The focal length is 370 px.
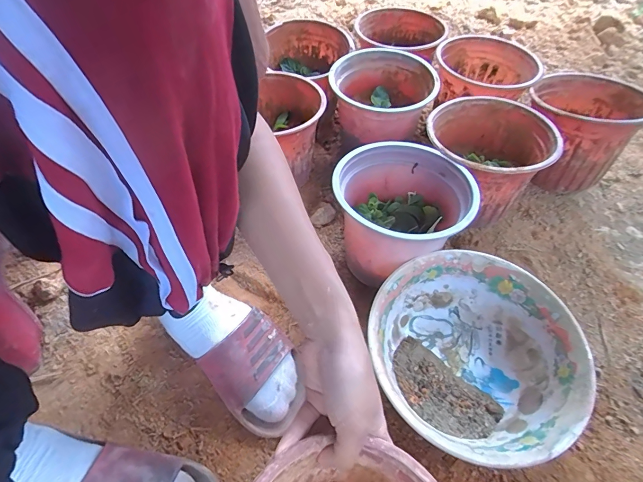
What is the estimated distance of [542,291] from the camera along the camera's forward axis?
1.412ft

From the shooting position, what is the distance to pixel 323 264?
0.994ft

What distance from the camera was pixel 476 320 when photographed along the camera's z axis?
1.592 ft

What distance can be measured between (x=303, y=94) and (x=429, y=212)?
0.981 ft

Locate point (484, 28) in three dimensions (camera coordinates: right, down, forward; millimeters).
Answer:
(477, -623, 1078)

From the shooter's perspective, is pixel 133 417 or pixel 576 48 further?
pixel 576 48

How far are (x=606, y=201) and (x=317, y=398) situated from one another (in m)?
0.63

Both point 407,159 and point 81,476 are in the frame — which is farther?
point 407,159

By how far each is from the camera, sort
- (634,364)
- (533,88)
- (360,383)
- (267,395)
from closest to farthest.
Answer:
(360,383)
(267,395)
(634,364)
(533,88)

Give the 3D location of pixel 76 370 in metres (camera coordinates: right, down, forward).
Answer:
(-0.292, 0.155, 0.440)

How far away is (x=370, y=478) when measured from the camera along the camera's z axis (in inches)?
11.87

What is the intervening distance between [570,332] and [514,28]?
1.07m

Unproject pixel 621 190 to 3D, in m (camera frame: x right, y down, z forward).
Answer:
(0.540, -0.092, 0.663)

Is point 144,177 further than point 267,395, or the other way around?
point 267,395

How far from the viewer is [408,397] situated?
407 millimetres

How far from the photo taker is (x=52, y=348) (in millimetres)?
452

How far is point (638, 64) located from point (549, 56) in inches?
8.94

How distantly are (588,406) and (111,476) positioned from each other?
442 mm

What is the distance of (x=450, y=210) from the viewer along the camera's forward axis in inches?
18.80

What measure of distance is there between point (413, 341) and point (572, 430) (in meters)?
0.18

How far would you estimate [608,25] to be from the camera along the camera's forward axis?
1.09 metres

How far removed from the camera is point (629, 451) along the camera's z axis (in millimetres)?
413

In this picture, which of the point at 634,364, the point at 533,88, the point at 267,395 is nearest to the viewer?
the point at 267,395
